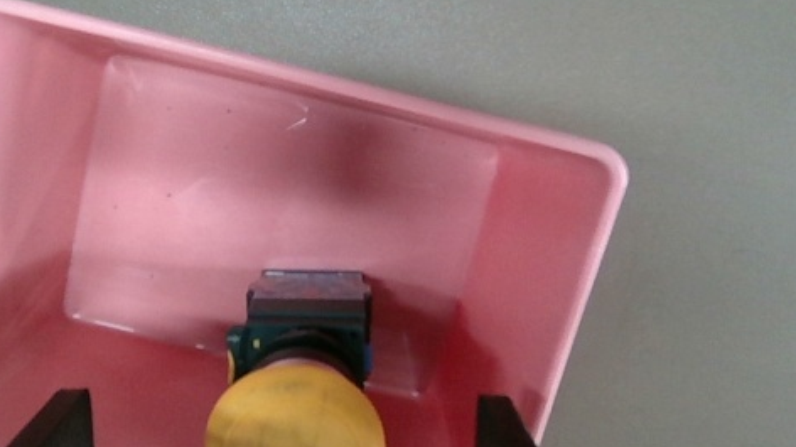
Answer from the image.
my fingertips and the pink bin at (x=295, y=162), less than 10 cm apart? Answer yes or no.
Answer:
yes
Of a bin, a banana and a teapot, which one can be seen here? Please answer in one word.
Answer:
Bin
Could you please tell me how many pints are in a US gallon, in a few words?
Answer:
Eight pints
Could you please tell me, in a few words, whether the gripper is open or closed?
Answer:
It looks open.
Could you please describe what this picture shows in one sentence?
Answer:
A pink plastic bin sits on a grey surface, with a dark object that has a rounded yellow part in front of it and dark gripper fingertips at the bottom edge.
